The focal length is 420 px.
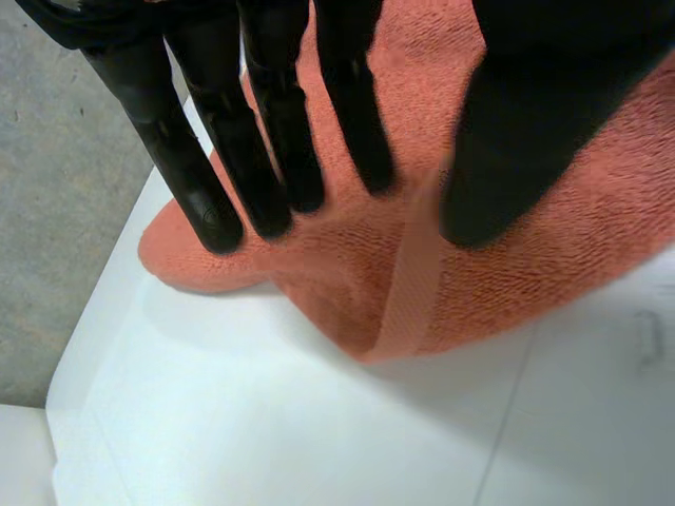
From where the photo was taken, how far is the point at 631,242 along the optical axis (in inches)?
4.95

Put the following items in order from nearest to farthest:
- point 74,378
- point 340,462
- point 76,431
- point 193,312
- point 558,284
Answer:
point 558,284, point 340,462, point 193,312, point 76,431, point 74,378

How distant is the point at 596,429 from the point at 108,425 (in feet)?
1.144

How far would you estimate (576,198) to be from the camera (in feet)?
0.456

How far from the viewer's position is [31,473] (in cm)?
37.0

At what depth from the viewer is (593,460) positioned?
0.113 metres

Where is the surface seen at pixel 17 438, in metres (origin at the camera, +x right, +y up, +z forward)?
(-0.328, -0.186, 0.419)

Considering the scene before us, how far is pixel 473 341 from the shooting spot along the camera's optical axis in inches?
5.79

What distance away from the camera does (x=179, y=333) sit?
0.303m

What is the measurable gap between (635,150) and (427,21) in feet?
0.468

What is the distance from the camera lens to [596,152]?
141 mm

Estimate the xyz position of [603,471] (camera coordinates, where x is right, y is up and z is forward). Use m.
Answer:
(0.071, -0.058, 0.110)

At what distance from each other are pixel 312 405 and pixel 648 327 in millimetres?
131

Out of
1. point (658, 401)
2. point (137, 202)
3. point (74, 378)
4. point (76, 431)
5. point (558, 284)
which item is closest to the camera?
point (658, 401)

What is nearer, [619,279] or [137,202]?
[619,279]

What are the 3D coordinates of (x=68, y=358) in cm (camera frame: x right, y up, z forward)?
(-32.8, -12.4, 49.8)

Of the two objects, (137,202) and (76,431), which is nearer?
(76,431)

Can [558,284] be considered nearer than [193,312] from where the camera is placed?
Yes

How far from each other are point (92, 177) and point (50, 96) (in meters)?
0.099

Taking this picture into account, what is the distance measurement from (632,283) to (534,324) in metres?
0.031

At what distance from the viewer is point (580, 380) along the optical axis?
12.2 cm

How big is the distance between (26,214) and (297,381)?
0.458 meters

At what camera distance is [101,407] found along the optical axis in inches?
14.04
